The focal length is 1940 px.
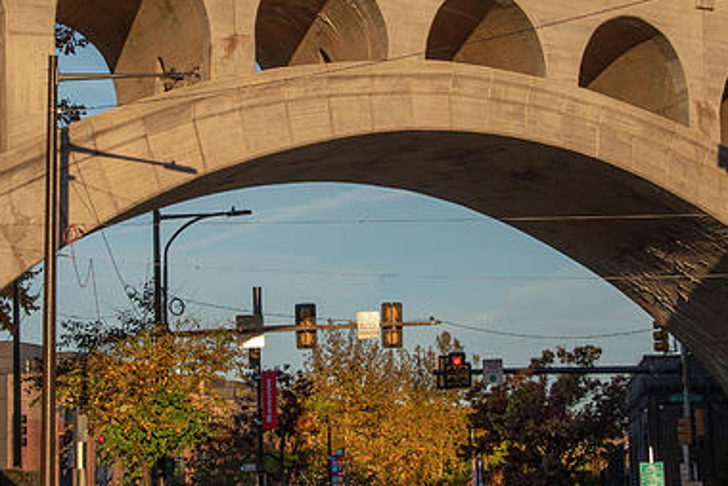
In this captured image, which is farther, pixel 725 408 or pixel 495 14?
pixel 725 408

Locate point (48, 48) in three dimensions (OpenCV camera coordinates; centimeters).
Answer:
(-576, -355, 3529)

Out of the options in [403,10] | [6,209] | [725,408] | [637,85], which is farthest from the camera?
[725,408]

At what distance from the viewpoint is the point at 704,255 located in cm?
4973

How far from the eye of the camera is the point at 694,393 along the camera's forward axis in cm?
7017

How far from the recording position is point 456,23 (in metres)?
46.6

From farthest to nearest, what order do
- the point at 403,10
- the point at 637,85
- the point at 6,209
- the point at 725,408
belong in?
1. the point at 725,408
2. the point at 637,85
3. the point at 403,10
4. the point at 6,209

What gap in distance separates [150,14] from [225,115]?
398cm

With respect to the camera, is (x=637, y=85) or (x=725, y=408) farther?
(x=725, y=408)

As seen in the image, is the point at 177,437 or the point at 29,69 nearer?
the point at 29,69

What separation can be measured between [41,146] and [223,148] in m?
4.07

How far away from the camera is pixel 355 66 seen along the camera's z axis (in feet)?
131

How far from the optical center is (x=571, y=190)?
47990 mm

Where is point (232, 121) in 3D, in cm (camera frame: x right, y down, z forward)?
(-256, -237, 3770)

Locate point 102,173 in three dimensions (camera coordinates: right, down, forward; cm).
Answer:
(-491, -132, 3638)

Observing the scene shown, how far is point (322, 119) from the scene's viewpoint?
39308 mm

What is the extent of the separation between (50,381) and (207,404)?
715 inches

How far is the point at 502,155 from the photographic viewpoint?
44.5 meters

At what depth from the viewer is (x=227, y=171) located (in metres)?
38.6

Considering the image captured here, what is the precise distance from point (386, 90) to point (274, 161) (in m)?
2.95

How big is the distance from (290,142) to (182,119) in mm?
2621

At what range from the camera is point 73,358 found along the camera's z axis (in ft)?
185

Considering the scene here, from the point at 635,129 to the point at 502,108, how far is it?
3.77 meters
